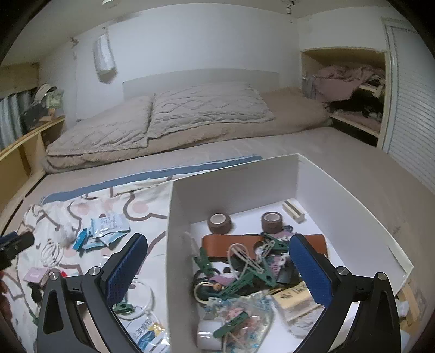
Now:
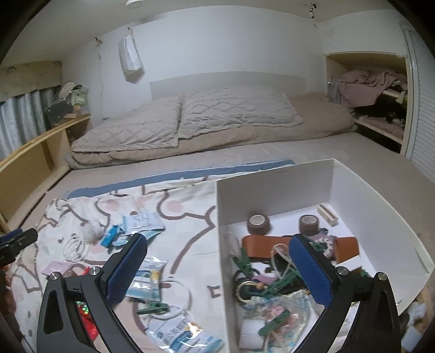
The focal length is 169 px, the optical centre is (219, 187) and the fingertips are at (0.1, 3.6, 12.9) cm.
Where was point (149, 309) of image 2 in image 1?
[115, 309]
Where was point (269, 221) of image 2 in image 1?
[230, 220]
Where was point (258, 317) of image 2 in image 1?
[218, 318]
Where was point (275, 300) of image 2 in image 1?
[232, 301]
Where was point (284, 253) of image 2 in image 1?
[241, 253]
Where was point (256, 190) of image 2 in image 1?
[215, 188]
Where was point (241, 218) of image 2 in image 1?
[202, 217]
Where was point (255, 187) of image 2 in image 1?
[214, 185]
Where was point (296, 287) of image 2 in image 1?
[256, 288]
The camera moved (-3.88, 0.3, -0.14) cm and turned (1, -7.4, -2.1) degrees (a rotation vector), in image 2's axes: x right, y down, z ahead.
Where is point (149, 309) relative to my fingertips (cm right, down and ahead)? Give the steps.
Same point in image 1: (115, 309)
Lens distortion: too large to triangulate
Depth ≈ 18.6 cm
Right of the camera ≈ -10.5 cm
Down from the camera ≈ 18.2 cm
From the fingertips = (right, down, depth) − fingertips = (-10.5, 18.2, 18.6) − (0.1, 3.6, 12.9) = (-10.6, 14.6, 5.7) cm
Is that point where the fingertips would close? no
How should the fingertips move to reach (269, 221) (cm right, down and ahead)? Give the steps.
Same point in image 1: (230, 220)
Lens distortion: too large to triangulate
Depth ≈ 32.0 cm
Right of the camera ≈ 9.9 cm
Down from the camera ≈ 6.8 cm
From the fingertips = (right, down, depth) − fingertips = (9.9, 6.8, 32.0) − (0.1, 3.6, 12.9) = (9.8, 3.2, 19.1) cm
Is that point where the fingertips would close? no
